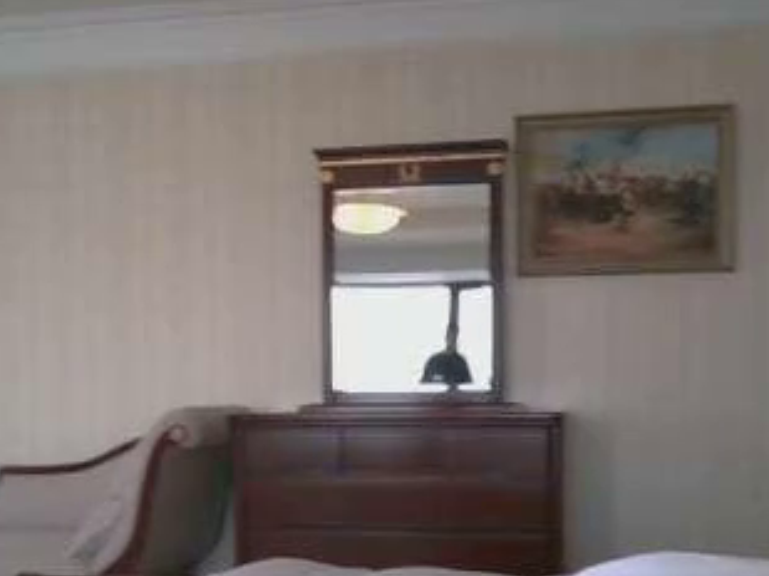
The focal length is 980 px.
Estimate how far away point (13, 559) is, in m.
3.269
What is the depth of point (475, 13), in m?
3.541
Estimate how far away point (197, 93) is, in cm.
373.3
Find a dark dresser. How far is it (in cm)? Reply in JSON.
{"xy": [348, 485], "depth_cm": 325.0}
